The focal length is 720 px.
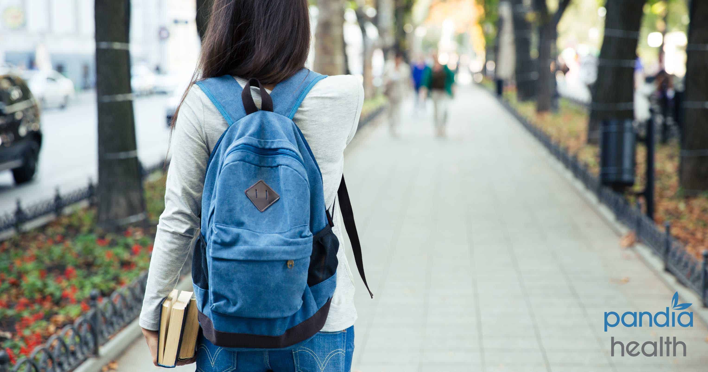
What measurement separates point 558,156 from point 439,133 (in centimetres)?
517

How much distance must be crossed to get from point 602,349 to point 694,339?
2.15 feet

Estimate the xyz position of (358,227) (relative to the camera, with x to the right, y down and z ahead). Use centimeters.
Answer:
(5, 49, 838)

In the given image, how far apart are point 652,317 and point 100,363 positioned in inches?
151

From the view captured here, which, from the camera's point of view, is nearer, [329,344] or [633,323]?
[329,344]

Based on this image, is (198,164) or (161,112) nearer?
(198,164)

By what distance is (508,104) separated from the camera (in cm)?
2497

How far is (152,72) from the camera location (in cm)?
4881

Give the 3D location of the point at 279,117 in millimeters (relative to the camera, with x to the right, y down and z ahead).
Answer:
(-180, -166, 1725)

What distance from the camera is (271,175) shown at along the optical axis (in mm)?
1656

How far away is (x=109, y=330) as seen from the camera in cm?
484

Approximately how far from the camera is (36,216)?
8688 mm

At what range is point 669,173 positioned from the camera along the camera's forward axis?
36.6 feet

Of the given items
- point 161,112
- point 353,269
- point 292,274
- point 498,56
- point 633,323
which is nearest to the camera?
point 292,274

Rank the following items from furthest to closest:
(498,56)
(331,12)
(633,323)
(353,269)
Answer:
(498,56) > (331,12) > (353,269) > (633,323)

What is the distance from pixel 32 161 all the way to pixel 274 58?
482 inches

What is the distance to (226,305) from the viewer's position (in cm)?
165

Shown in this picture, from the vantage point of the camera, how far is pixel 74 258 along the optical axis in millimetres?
7059

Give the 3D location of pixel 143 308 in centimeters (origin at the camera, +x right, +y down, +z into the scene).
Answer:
(-56, 32, 190)

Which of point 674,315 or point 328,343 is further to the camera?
point 674,315

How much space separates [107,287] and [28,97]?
287 inches

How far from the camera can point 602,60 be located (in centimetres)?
1191

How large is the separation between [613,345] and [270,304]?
12.1 feet
